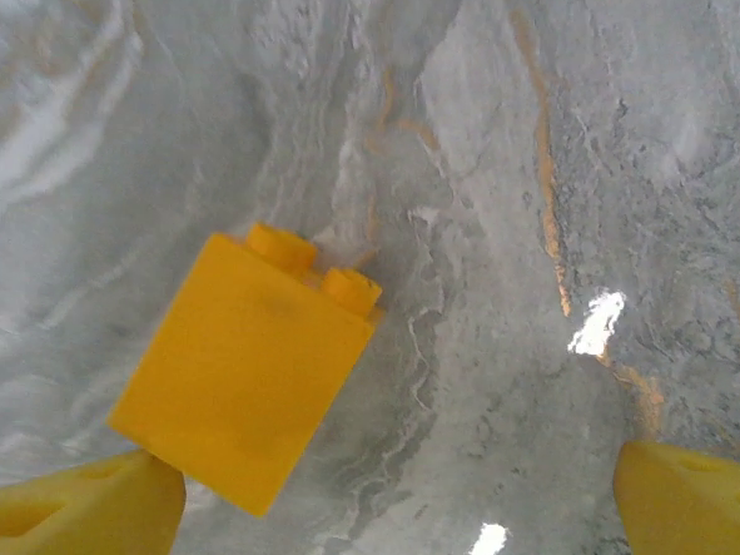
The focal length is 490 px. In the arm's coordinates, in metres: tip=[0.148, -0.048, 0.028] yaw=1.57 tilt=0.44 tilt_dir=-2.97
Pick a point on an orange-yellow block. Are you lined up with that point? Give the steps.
Orange-yellow block: at (258, 343)
Going straight down, the gripper lands at: (406, 437)
Offset right in the image ≈ -0.022 m
Offset up in the image ≈ 0.027 m
Image right, in the arm's axes = (cos(yaw), sin(yaw)) = (cos(1.57), sin(1.57)) = (0.001, 1.000)
Image up, in the arm's axes = (-sin(yaw), cos(yaw)) = (-1.000, 0.001)
Move = offset right × image right + offset up × image up = -0.022 × (0.001, 1.000) + 0.027 × (-1.000, 0.001) = (-0.027, -0.022) m
Target = tip + move = (0.148, -0.048) + (-0.027, -0.022) = (0.121, -0.070) m
Length of the move = √((-0.027)² + (-0.022)²) = 0.035 m
Lined up (within 0.02 m)? 0.035 ≥ 0.02, so no
